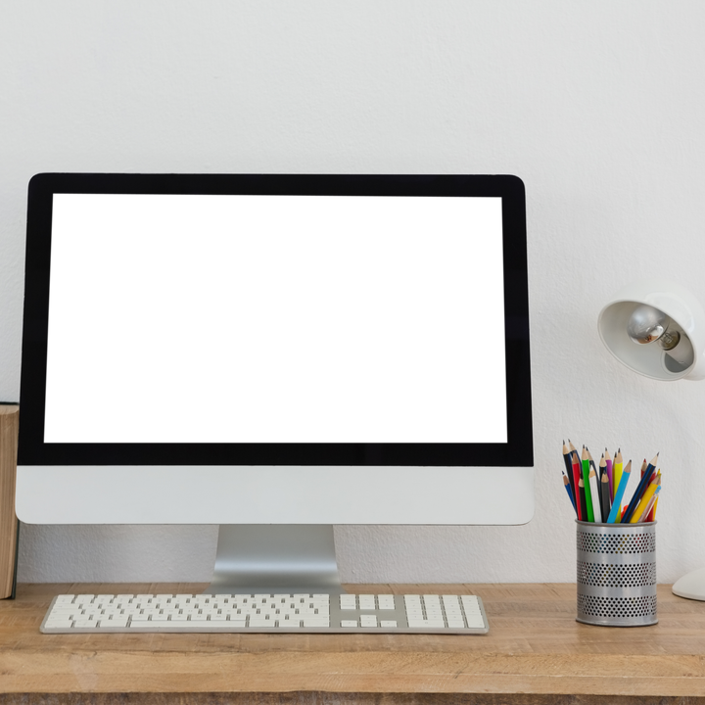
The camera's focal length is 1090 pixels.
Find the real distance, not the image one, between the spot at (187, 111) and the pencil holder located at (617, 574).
Roughly 0.717m.
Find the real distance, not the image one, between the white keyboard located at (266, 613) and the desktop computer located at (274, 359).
Roughly 0.254m.
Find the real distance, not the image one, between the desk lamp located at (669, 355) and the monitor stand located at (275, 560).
Roughly 0.485m.
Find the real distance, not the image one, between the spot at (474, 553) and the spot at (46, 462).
Roughly 0.508m.
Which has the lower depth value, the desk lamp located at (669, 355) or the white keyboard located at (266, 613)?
The white keyboard is in front.
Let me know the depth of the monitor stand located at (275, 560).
1.145m, roughly.
